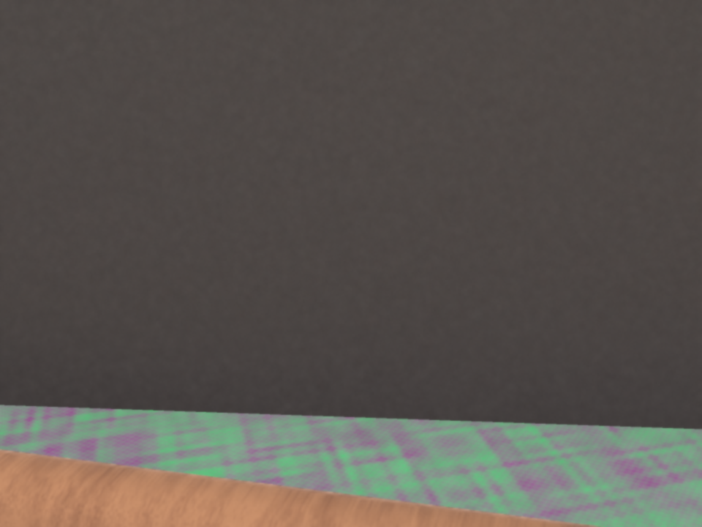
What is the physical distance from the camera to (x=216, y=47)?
24.5 cm

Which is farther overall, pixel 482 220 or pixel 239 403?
pixel 239 403

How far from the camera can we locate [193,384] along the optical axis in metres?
0.277

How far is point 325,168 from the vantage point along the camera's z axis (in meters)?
0.251

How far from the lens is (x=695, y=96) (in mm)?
232

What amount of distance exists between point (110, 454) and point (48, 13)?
12.3cm

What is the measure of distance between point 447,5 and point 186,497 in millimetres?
136

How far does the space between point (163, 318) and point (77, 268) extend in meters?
0.029

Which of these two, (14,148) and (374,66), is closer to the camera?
(374,66)

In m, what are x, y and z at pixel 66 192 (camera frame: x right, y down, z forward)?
(-0.082, -0.021, 0.263)

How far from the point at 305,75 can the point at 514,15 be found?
2.23 inches

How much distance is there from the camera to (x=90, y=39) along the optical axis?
249 mm

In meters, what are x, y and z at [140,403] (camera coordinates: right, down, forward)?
(-0.065, 0.043, 0.282)

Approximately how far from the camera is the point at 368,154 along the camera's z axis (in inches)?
9.77

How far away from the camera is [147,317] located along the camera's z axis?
27.2cm

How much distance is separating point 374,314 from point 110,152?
0.288 ft

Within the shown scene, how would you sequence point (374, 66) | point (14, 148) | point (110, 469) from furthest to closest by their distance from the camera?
point (14, 148) → point (374, 66) → point (110, 469)

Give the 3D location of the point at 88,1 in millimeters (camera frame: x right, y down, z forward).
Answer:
(-71, -71, 246)

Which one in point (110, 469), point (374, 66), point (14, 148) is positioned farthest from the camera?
point (14, 148)

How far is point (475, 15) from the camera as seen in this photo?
233 mm

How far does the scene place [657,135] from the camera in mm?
236
